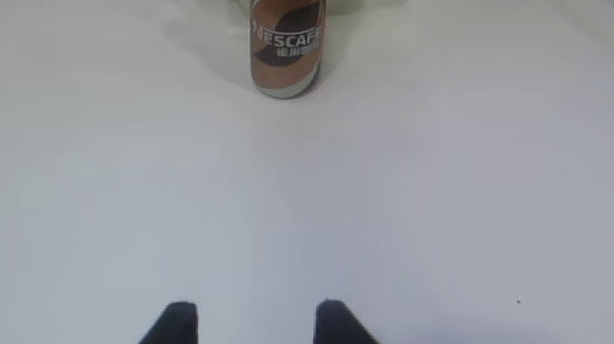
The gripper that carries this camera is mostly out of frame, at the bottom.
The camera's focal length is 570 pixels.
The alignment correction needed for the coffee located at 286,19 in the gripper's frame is 25 mm to the right and 40 mm up.
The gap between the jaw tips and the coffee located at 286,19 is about 329 mm.
